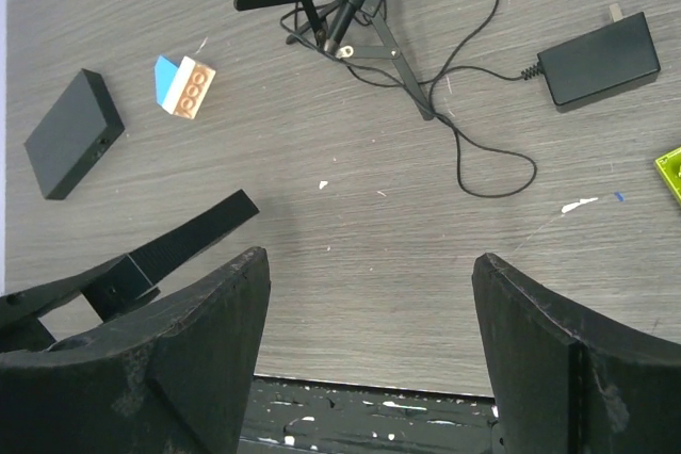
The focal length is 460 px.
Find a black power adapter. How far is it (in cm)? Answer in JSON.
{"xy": [601, 62], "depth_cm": 32.2}
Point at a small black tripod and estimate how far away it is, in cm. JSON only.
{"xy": [344, 0], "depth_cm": 37.7}
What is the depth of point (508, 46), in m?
0.381
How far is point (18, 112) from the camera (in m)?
0.705
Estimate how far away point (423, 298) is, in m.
0.403
